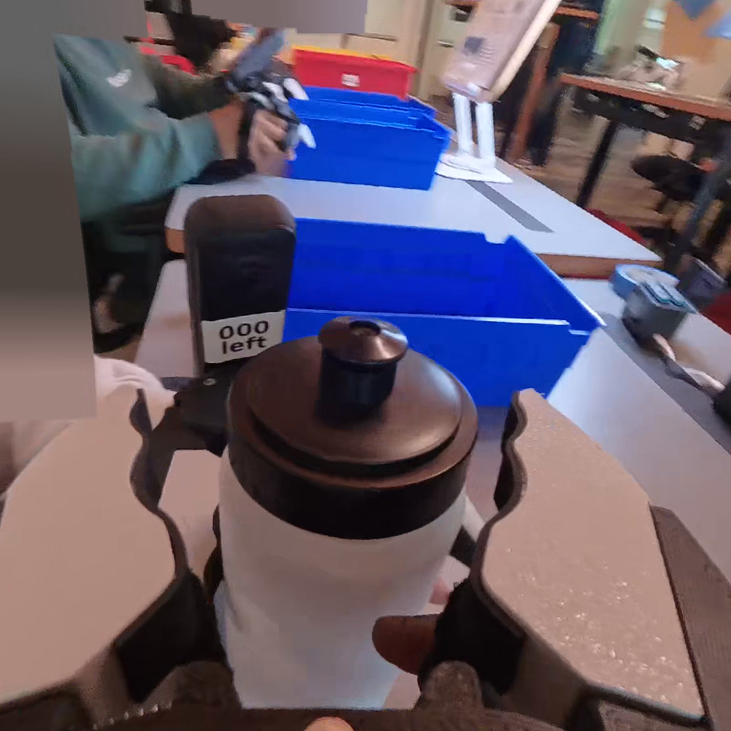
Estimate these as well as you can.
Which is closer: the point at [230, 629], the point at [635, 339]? point at [230, 629]
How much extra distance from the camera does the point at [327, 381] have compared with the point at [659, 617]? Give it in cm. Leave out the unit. 4.8
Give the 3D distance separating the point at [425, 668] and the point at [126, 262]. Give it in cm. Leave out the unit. 112.0
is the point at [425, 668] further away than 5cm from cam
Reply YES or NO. YES
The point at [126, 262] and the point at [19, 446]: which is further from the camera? point at [126, 262]
